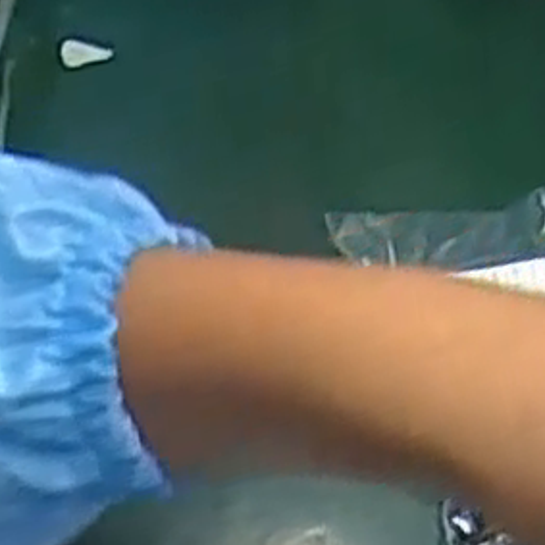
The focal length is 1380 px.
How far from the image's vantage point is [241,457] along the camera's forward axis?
260 millimetres

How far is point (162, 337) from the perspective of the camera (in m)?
0.251

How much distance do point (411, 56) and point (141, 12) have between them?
0.384 feet

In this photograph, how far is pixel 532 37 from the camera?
563 mm

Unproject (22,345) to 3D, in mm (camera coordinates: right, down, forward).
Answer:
(-46, 14, 260)

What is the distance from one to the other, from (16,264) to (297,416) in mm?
64

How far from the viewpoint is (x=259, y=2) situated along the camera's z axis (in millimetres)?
623

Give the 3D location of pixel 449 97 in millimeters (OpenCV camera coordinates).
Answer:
(74, -73, 575)

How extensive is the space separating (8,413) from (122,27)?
1.196 ft

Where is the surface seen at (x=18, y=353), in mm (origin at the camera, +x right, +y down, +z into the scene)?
(-47, 15, 260)

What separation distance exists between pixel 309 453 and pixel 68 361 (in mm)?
48

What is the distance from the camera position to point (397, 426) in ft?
0.749

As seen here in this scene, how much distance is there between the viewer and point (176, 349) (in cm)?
24.9

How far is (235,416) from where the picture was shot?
249mm

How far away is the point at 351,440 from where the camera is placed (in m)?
0.241

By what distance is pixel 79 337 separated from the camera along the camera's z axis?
0.257 metres
